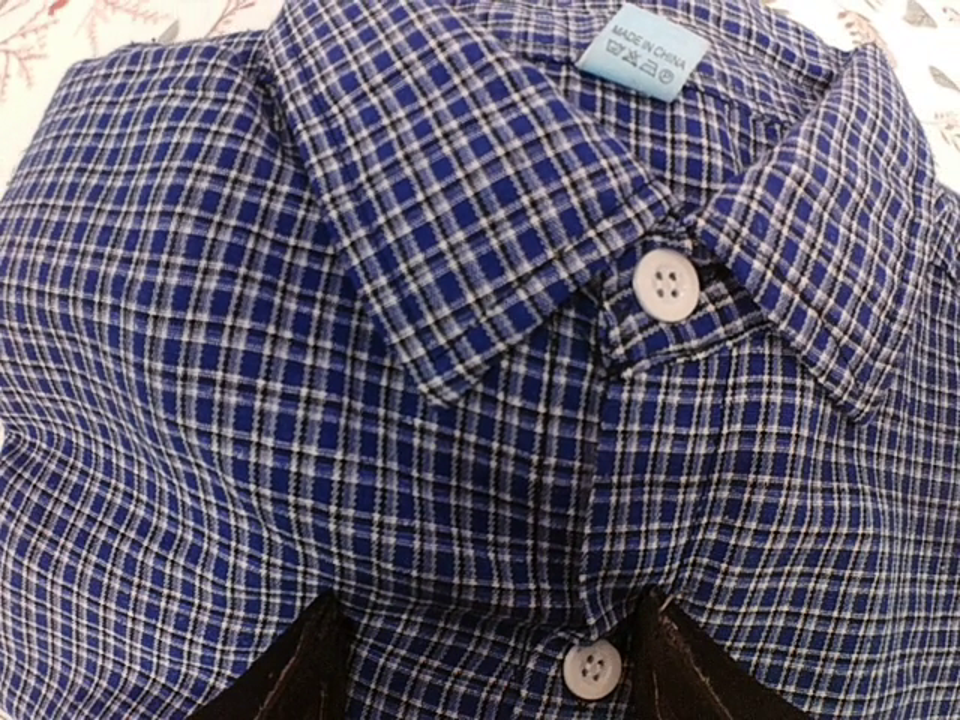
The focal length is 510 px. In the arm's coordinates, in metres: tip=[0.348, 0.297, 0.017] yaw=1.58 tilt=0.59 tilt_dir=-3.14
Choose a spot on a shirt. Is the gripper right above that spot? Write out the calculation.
Shirt: pixel (332, 341)
Spot straight below the gripper: (489, 618)
Gap right in the picture ≈ -0.026 m
Gap up in the picture ≈ 0.054 m
Picture right, in the arm's axes = (cos(yaw), sin(yaw)) = (cos(1.58), sin(1.58)) = (-0.009, 1.000)
Picture up, in the arm's axes = (-sin(yaw), cos(yaw)) = (-1.000, -0.009)
Move = gap right * picture right + gap up * picture up = -0.026 * (-0.009, 1.000) + 0.054 * (-1.000, -0.009) = (-0.054, -0.026) m
Target = tip + move = (0.348, 0.297) + (-0.054, -0.026) = (0.294, 0.271) m
Length of the move = sqrt((-0.054)^2 + (-0.026)^2) = 0.060 m
Lined up (within 0.02 m)? 0.060 >= 0.02, so no
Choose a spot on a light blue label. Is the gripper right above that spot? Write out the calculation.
Light blue label: pixel (641, 51)
Spot straight below the gripper: (489, 618)
Gap right in the picture ≈ 0.032 m
Gap up in the picture ≈ 0.108 m
Picture right, in the arm's axes = (cos(yaw), sin(yaw)) = (cos(1.58), sin(1.58)) = (-0.009, 1.000)
Picture up, in the arm's axes = (-sin(yaw), cos(yaw)) = (-1.000, -0.009)
Move = gap right * picture right + gap up * picture up = 0.032 * (-0.009, 1.000) + 0.108 * (-1.000, -0.009) = (-0.108, 0.031) m
Target = tip + move = (0.348, 0.297) + (-0.108, 0.031) = (0.240, 0.328) m
Length of the move = sqrt((-0.108)^2 + 0.031^2) = 0.112 m
Lined up (within 0.02 m)? 0.112 >= 0.02, so no
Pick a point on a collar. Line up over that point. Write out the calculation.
Collar: pixel (471, 188)
Spot straight below the gripper: (489, 618)
Gap right in the picture ≈ -0.001 m
Gap up in the picture ≈ 0.077 m
Picture right, in the arm's axes = (cos(yaw), sin(yaw)) = (cos(1.58), sin(1.58)) = (-0.009, 1.000)
Picture up, in the arm's axes = (-sin(yaw), cos(yaw)) = (-1.000, -0.009)
Move = gap right * picture right + gap up * picture up = -0.001 * (-0.009, 1.000) + 0.077 * (-1.000, -0.009) = (-0.077, -0.002) m
Target = tip + move = (0.348, 0.297) + (-0.077, -0.002) = (0.271, 0.295) m
Length of the move = sqrt((-0.077)^2 + (-0.002)^2) = 0.077 m
Lined up before the move (within 0.02 m)? 0.077 >= 0.02, so no
